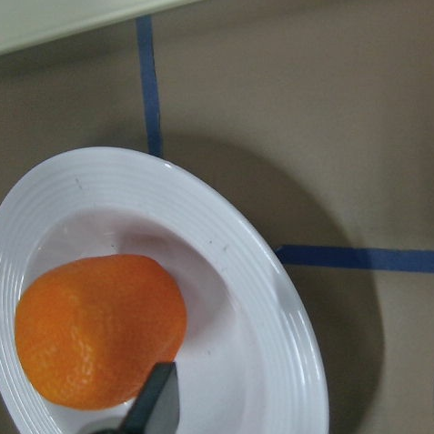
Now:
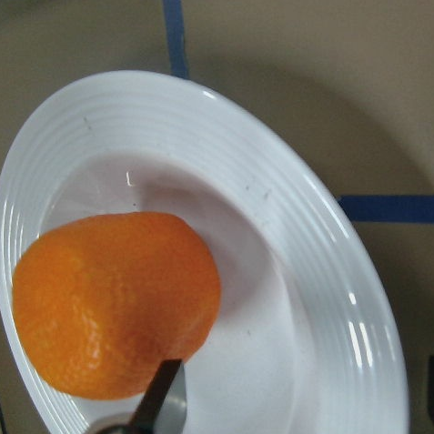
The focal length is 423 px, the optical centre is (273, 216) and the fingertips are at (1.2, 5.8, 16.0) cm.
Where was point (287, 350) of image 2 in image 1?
[241, 366]
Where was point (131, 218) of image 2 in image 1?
[116, 262]
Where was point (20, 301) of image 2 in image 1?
[22, 330]
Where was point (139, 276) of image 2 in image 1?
[124, 309]
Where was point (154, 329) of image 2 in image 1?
[135, 352]
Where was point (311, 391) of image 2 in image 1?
[259, 399]
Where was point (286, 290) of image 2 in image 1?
[239, 319]
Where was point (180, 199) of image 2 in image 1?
[153, 244]
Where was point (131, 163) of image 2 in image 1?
[114, 215]
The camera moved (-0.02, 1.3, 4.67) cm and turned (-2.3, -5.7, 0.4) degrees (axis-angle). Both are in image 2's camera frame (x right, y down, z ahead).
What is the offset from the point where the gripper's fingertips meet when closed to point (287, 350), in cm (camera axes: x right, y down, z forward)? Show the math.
Match in image 1: (241, 366)
Lens distortion: small
With the camera's turn undone = (241, 366) rotated by (2.3, 5.7, -0.4) degrees = (284, 347)
Disparity in x = 284 - 287 = -3 px, too small to triangulate
Depth by eye ≈ 17.4 cm
Right of the camera = (x - centre x) × depth / focal length = (287 - 273) × 17.4 / 423 = 0.6 cm
Down from the camera = (y - centre y) × depth / focal length = (350 - 216) × 17.4 / 423 = 5.5 cm
From the fingertips = (right, down, depth) - fingertips = (0.6, 5.5, 17.4) - (1.2, 5.8, 16.0) = (-0.6, -0.3, 1.4) cm
Between the fingers? maybe
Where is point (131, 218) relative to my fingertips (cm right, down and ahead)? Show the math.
Match in image 1: (116, 262)
Lens distortion: small
With the camera's turn undone = (116, 262) rotated by (2.3, 5.7, -0.4) degrees = (163, 245)
Disparity in x = 163 - 131 = 32 px
Pixels from centre = 163 - 273 = -110 px
Depth = (focal length × move right - pixels from centre × move ahead) / disparity = (423 × (-0.02) - (-110) × 4.67) / 32 = (-8.46 - (-513.7)) / 32 = 505.24 / 32 = 15.8 cm
Right of the camera = (x - centre x) × depth / focal length = (131 - 273) × 15.8 / 423 = -5.3 cm
Down from the camera = (y - centre y) × depth / focal length = (218 - 216) × 15.8 / 423 = 0.1 cm
From the fingertips = (right, down, depth) - fingertips = (-5.3, 0.1, 15.8) - (1.2, 5.8, 16.0) = (-6.5, -5.7, -0.2) cm
Between the fingers? no
